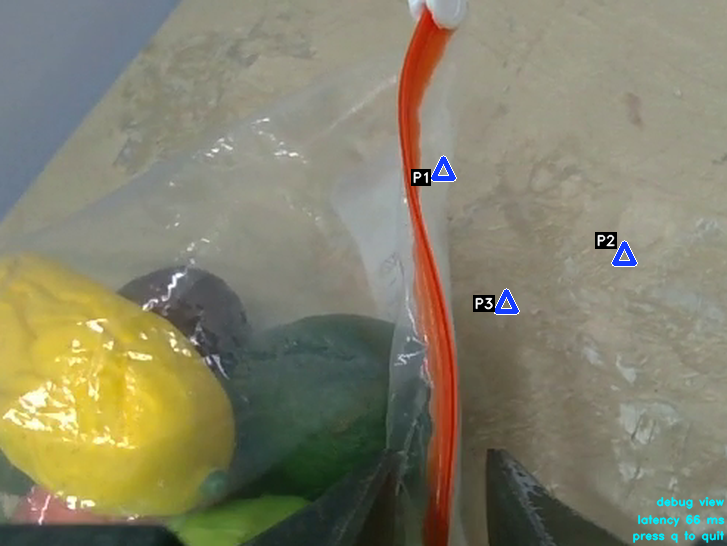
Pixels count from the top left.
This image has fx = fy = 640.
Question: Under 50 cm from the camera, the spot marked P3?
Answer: yes

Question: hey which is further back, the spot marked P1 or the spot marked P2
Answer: the spot marked P1

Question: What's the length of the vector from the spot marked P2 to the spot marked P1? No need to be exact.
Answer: 8 cm

